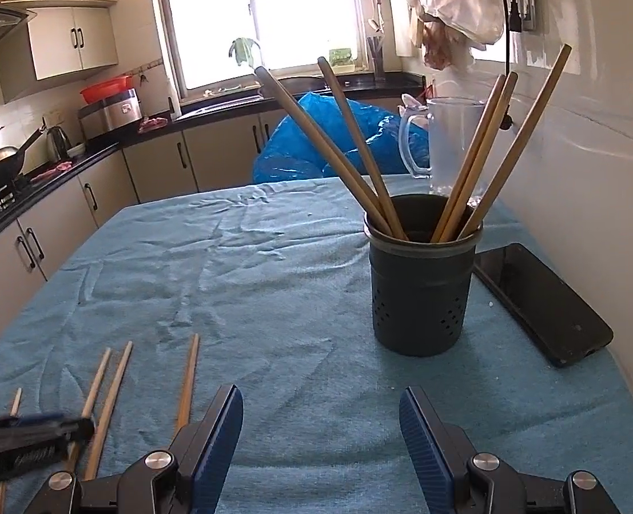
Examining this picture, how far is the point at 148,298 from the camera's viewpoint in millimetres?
363

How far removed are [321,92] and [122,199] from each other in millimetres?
1058

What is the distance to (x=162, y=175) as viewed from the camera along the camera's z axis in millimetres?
1587

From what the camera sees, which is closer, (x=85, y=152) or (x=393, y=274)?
(x=393, y=274)

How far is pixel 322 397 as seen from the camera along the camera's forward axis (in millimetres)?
230

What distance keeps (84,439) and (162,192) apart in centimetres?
162.3

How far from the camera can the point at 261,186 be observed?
0.610 metres

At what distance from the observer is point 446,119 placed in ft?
1.351

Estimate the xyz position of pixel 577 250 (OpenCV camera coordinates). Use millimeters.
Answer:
(387, -23, 419)

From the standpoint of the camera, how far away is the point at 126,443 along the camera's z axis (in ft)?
0.669

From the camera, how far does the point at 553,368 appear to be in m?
0.215

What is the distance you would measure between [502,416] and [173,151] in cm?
166.6

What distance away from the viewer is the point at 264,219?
491 millimetres

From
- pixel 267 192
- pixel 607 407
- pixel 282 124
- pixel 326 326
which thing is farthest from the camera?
pixel 282 124

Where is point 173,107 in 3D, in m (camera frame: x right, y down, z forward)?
(-0.764, -0.830, 1.674)

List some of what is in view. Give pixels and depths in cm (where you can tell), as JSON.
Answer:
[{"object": "blue plastic bag", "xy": [309, 152]}, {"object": "glass mug", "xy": [446, 146]}, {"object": "black phone", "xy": [544, 306], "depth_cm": 26.3}, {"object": "dark holder", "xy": [421, 294], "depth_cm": 22.0}]

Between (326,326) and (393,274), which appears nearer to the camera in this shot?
(393,274)

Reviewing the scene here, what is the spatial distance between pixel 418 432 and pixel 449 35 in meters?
1.037
